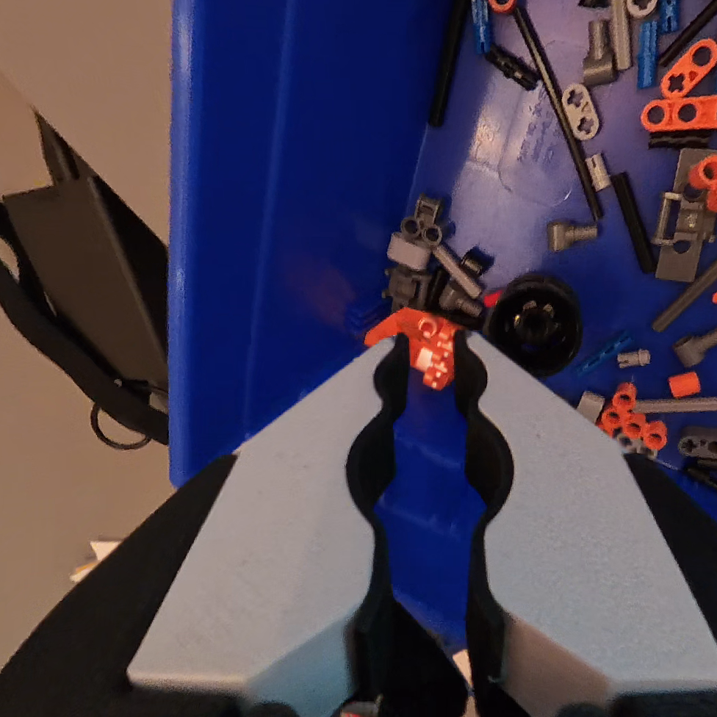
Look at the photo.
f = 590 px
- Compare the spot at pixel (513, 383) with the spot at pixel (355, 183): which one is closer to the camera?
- The spot at pixel (513, 383) is the nearer one.
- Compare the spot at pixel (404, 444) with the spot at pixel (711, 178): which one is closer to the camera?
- The spot at pixel (711, 178) is the nearer one.
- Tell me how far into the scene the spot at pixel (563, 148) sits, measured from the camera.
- Maybe 18.0 cm.
